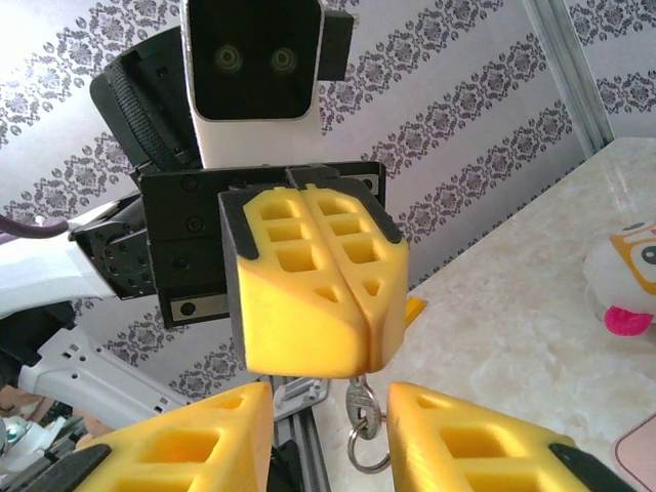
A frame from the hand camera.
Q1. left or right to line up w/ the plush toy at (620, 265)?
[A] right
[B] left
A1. [A] right

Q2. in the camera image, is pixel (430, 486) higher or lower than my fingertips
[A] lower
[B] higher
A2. [A] lower

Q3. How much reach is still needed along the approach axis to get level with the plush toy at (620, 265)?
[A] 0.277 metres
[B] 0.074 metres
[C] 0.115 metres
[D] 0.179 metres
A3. [A] 0.277 metres

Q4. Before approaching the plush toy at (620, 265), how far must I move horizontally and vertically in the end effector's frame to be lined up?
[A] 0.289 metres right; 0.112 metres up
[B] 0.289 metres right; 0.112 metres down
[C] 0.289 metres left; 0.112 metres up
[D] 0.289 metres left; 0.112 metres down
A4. [B] 0.289 metres right; 0.112 metres down

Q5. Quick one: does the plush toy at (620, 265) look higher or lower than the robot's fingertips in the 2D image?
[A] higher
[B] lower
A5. [A] higher

